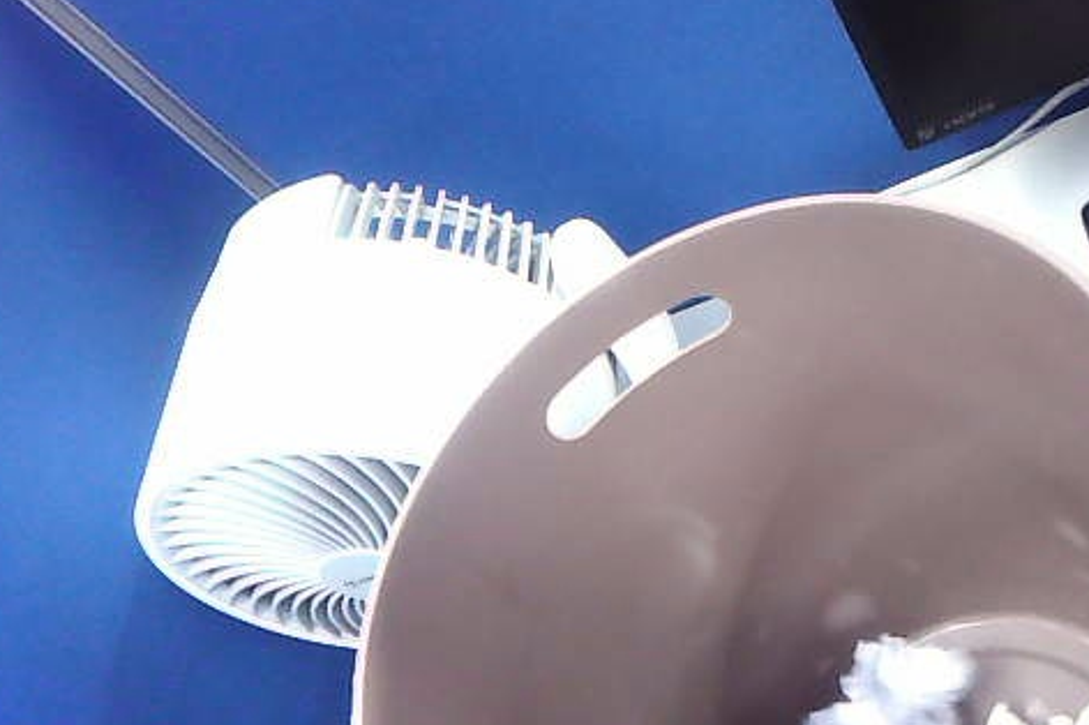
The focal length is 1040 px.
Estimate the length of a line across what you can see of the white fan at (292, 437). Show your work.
Real size ~ 21.1 cm
Edge pixels: (187, 587), (461, 196)
Apparent size = sqrt((461 - 187)**2 + (587 - 196)**2) = 477 px
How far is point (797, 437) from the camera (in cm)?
36.3
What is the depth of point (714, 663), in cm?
40.0
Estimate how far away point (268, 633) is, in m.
0.54
